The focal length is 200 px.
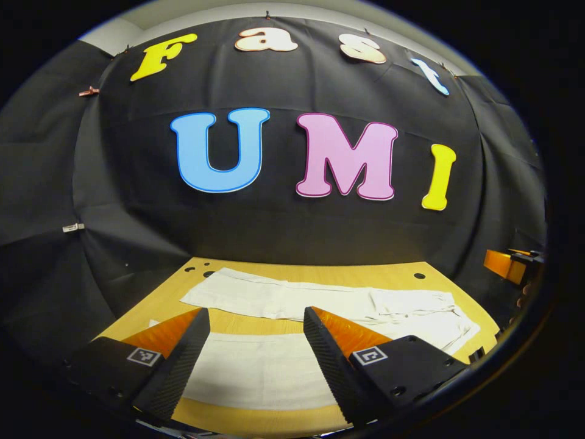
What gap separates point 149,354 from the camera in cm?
5.3

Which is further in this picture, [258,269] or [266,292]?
[258,269]

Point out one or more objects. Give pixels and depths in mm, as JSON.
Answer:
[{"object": "white trousers", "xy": [294, 299], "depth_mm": 539}]

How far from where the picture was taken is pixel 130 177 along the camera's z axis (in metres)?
0.555

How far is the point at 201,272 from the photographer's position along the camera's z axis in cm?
64.6

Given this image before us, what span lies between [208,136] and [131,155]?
34.7 centimetres

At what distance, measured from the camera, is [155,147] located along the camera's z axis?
1.734ft

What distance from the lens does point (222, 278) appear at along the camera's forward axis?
615 millimetres

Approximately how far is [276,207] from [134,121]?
0.677 metres

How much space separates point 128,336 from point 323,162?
78.9 centimetres

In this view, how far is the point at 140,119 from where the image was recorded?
47.2 centimetres

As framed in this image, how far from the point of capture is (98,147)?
17.77 inches

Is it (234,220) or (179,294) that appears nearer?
(179,294)

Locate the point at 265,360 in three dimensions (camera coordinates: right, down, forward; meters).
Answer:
(-0.038, 0.330, 0.303)

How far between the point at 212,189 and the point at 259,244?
28.1 centimetres

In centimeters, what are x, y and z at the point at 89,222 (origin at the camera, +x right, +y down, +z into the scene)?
(-81.3, 0.9, 46.5)

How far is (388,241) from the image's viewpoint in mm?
723
